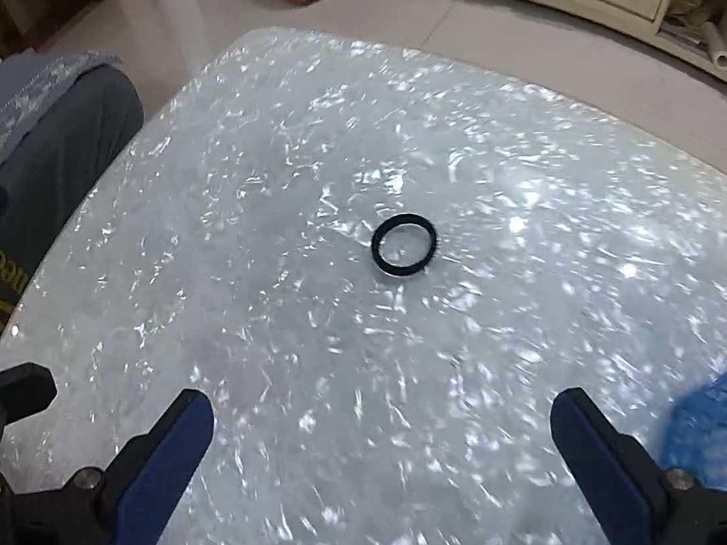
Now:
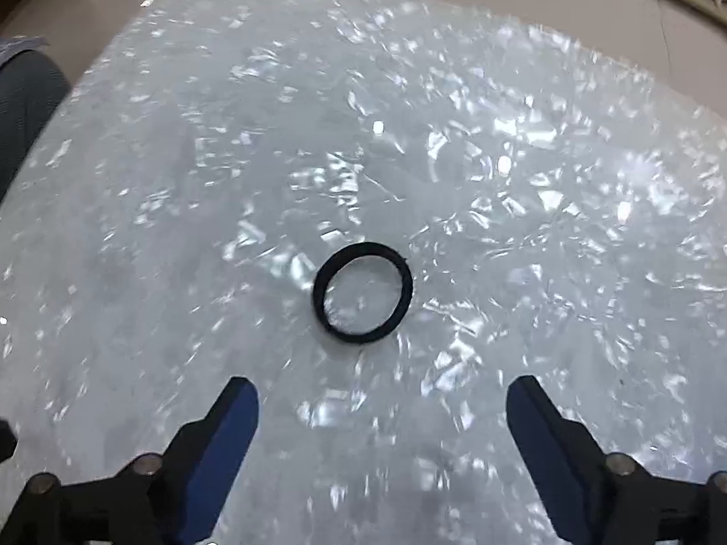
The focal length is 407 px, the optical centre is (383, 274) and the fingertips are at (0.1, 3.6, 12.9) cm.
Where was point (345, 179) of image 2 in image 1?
[394, 178]
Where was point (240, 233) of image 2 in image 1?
[319, 207]
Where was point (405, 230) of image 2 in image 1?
[433, 211]
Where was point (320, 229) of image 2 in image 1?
[376, 207]
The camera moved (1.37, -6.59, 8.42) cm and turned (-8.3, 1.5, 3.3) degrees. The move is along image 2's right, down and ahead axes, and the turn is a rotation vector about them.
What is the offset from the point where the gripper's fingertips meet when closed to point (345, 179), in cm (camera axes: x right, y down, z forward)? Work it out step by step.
Same point in image 1: (394, 178)
Lens distortion: small
Without the rotation = (394, 178) rotated by (8.3, -1.5, -3.3) degrees = (376, 113)
Parallax in y = 113 - 179 = -66 px
Pixels from centre = 113 - 274 = -161 px
Depth = (focal length · move down - pixels from centre · move ahead) / parallax = (407 · (-6.59) - (-161) · 8.42) / (-66) = (-2682.13 - (-1355.62)) / (-66) = -1326.51 / (-66) = 20.1 cm
Right of the camera = (x - centre x) · depth / focal length = (345 - 383) · 20.1 / 407 = -1.9 cm
Down from the camera = (y - centre y) · depth / focal length = (179 - 274) · 20.1 / 407 = -4.7 cm
Offset = (right, down, depth) - fingertips = (-1.9, -4.7, 20.1) - (0.1, 3.6, 12.9) = (-2.0, -8.3, 7.2) cm
Would closing now pinch that exact spot? no
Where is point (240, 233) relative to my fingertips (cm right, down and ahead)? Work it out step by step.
Same point in image 1: (319, 207)
Lens distortion: small
Without the rotation = (319, 207) rotated by (8.3, -1.5, -3.3) degrees = (300, 148)
Parallax in y = 148 - 233 = -85 px
Pixels from centre = 148 - 274 = -126 px
Depth = (focal length · move down - pixels from centre · move ahead) / parallax = (407 · (-6.59) - (-126) · 8.42) / (-85) = (-2682.13 - (-1060.92)) / (-85) = -1621.21 / (-85) = 19.1 cm
Right of the camera ≈ -7.1 cm
Down from the camera ≈ -2.0 cm
Offset = (right, down, depth) - fingertips = (-7.1, -2.0, 19.1) - (0.1, 3.6, 12.9) = (-7.2, -5.6, 6.2) cm
Would closing now pinch that exact spot? no
